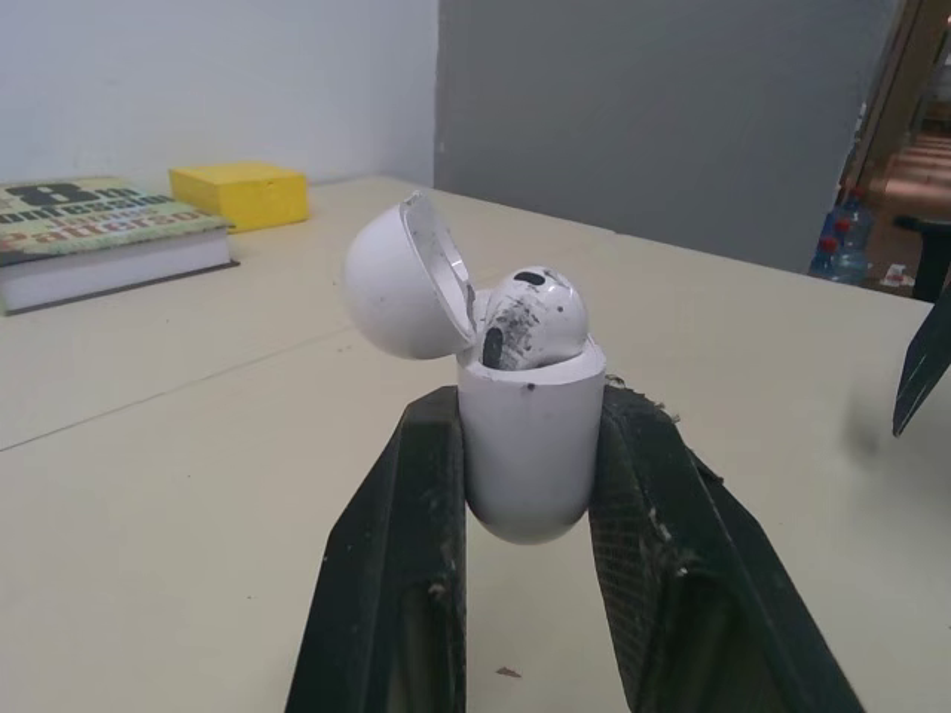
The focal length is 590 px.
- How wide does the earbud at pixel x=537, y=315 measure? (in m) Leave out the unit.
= 0.013
